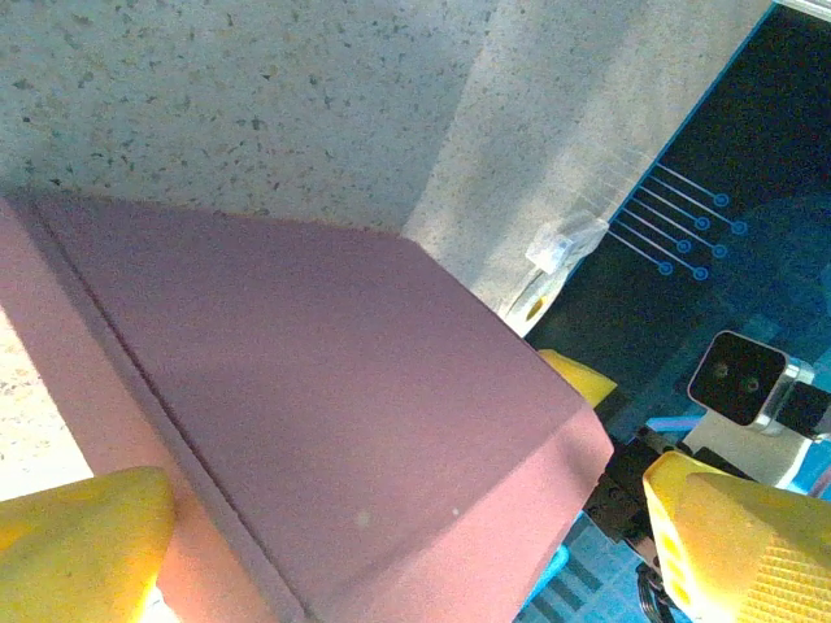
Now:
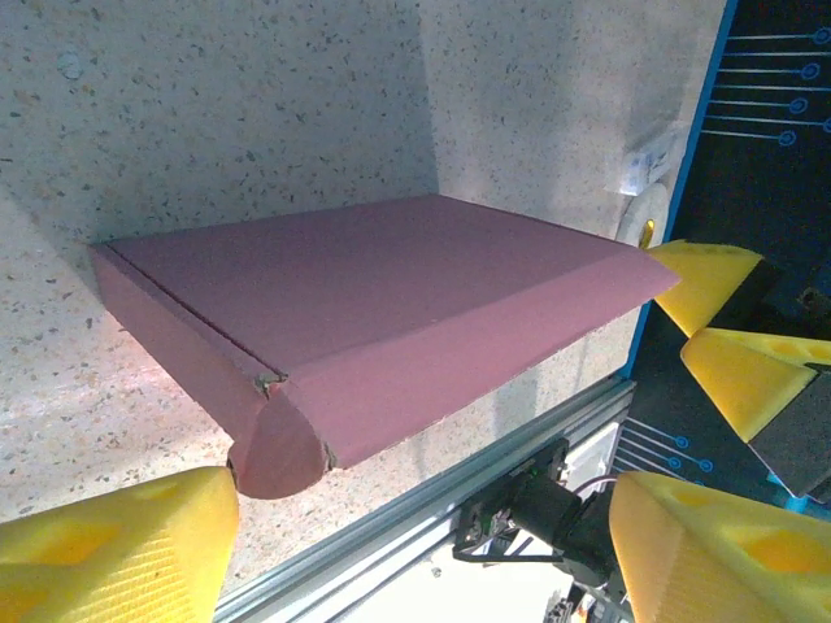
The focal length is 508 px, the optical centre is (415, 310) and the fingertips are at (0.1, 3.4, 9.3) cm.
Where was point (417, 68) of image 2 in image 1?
[454, 97]
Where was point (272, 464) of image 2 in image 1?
out of view
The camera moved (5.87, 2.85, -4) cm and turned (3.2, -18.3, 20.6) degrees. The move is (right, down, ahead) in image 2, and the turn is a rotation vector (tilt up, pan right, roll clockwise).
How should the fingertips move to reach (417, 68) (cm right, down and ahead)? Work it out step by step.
Same point in image 1: (454, 97)
Lens distortion: small
Without the rotation = (454, 97) rotated by (-3.2, 18.3, -20.6) degrees = (542, 89)
Parallax in x = 542 - 417 = 125 px
Pixels from centre = 542 - 415 = 127 px
Depth = (focal length * move right - pixels from centre * move ahead) / parallax = (508 * 5.87 - 127 * (-4)) / 125 = (2981.96 - (-508)) / 125 = 3489.96 / 125 = 27.9 cm
Right of the camera ≈ 0.1 cm
Down from the camera ≈ -13.5 cm
From the fingertips = (right, down, depth) - fingertips = (0.1, -13.5, 27.9) - (0.1, 3.4, 9.3) = (0.0, -16.9, 18.6) cm
If I closed now, would that point be between the fingertips? no
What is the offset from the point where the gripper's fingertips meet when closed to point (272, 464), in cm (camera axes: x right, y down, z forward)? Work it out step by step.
Same point in image 1: out of view, so can't triangulate
Estimated depth ≈ 11.9 cm
Right of the camera = (x - centre x) * depth / focal length = (272 - 415) * 11.9 / 508 = -3.3 cm
Down from the camera = (y - centre y) * depth / focal length = (464 - 310) * 11.9 / 508 = 3.6 cm
From the fingertips = (right, down, depth) - fingertips = (-3.3, 3.6, 11.9) - (0.1, 3.4, 9.3) = (-3.4, 0.2, 2.6) cm
If I closed now, would that point be between the fingertips? no
